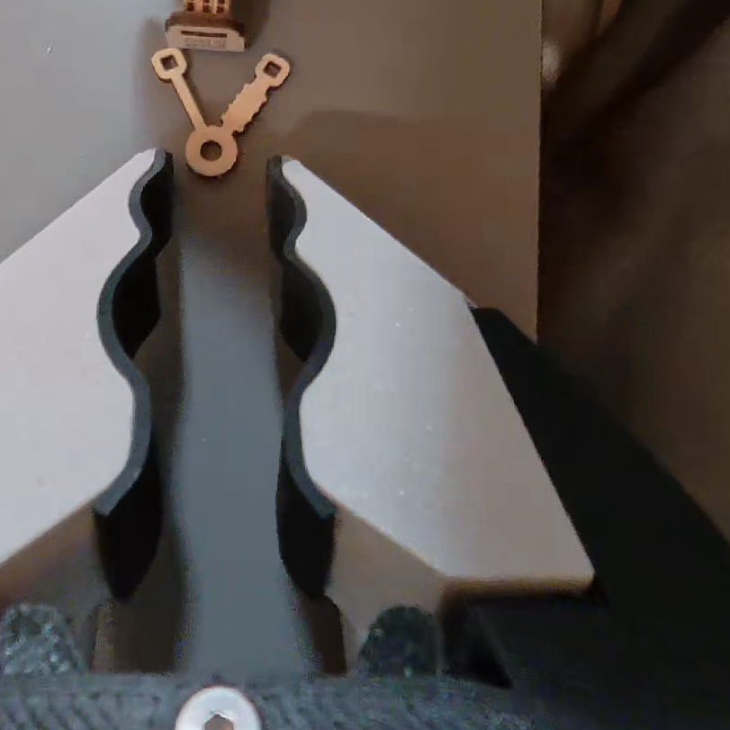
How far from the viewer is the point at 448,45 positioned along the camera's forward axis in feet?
0.52

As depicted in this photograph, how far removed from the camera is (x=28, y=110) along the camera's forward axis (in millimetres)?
137

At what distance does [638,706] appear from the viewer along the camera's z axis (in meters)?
0.07

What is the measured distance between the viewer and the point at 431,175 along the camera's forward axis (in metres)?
0.16

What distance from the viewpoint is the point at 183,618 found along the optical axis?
0.464 feet

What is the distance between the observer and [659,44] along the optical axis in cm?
18.8

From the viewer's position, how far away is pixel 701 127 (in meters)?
0.17

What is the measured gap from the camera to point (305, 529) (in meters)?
0.08
